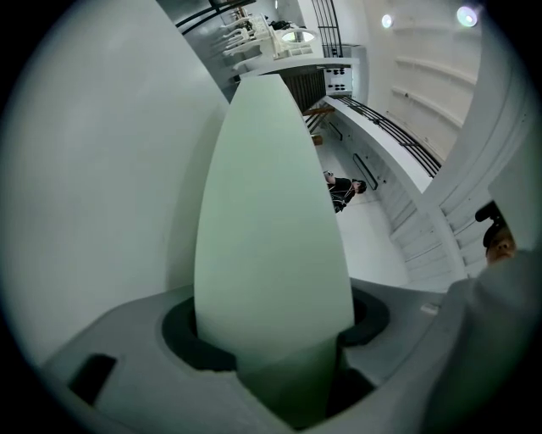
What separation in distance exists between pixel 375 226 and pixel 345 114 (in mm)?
3078

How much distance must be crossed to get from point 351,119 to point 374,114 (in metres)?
1.462

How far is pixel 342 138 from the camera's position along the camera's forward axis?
134.34 inches

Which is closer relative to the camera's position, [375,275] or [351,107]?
[375,275]

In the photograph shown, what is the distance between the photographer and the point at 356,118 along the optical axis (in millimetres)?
2518

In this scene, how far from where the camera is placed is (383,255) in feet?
6.682

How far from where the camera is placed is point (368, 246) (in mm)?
2232

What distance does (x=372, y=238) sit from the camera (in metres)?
2.272

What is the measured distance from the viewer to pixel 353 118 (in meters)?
2.542

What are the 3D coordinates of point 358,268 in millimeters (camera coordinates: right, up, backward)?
(1639, -1026, -2103)

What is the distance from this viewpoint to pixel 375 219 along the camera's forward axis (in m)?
2.421

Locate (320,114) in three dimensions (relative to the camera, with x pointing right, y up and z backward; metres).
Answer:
(1.473, 3.160, -3.286)

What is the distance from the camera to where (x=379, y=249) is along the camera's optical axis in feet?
6.936

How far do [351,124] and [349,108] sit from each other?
97.1cm

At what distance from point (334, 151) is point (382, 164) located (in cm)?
202.9
